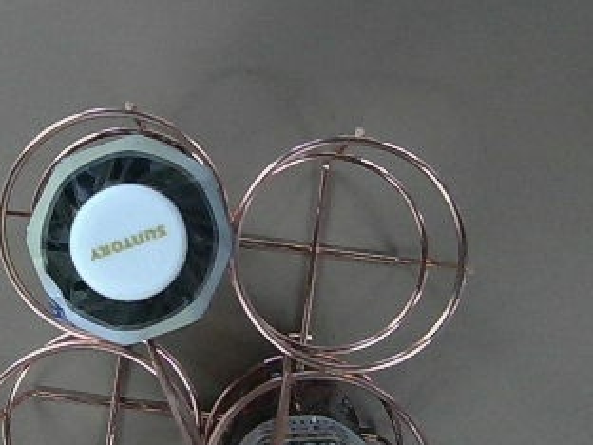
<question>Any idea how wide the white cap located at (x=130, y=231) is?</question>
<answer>3.3 centimetres, roughly.</answer>
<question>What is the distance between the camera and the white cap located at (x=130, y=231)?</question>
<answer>I'd say 24.7 centimetres.</answer>
